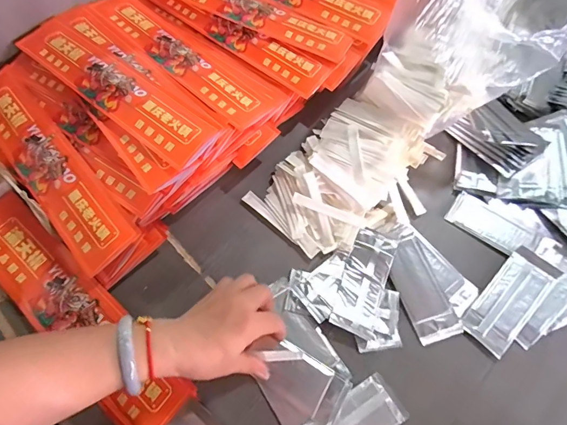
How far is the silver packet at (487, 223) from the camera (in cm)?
48.8
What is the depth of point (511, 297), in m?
0.44
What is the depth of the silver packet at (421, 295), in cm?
45.0
